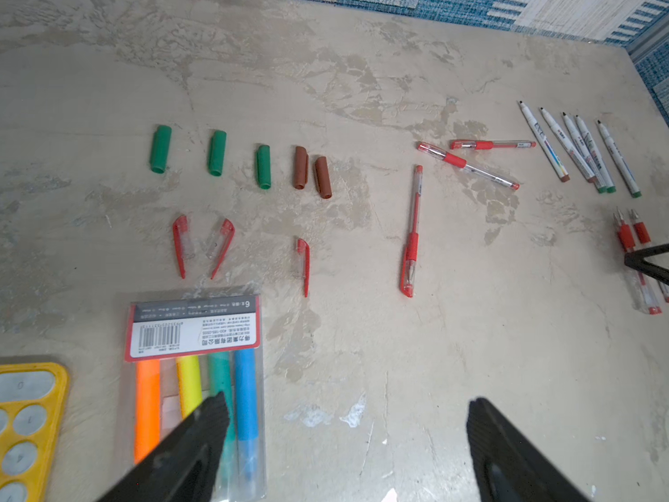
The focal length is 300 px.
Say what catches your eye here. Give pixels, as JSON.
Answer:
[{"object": "clear highlighter pack", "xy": [194, 378]}]

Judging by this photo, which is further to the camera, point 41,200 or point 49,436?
point 41,200

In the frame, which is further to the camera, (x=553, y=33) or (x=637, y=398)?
(x=553, y=33)

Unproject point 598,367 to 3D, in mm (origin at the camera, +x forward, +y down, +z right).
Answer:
(335, 127, 307)

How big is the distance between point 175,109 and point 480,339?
0.377 metres

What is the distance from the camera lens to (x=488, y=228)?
354 millimetres

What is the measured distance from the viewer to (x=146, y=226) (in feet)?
0.863

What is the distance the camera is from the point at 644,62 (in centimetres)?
59.5

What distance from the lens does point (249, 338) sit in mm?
239

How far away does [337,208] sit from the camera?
0.312 m

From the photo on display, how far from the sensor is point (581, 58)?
0.530 m

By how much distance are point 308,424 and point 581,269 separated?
0.381m

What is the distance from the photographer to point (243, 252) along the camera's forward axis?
0.905 ft

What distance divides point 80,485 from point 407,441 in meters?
0.234

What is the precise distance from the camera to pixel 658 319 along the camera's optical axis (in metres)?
0.382

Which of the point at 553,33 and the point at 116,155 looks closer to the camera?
the point at 116,155

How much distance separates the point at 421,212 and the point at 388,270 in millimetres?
81

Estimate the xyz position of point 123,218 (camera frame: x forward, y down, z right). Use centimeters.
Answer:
(26.1, -2.6, -17.6)
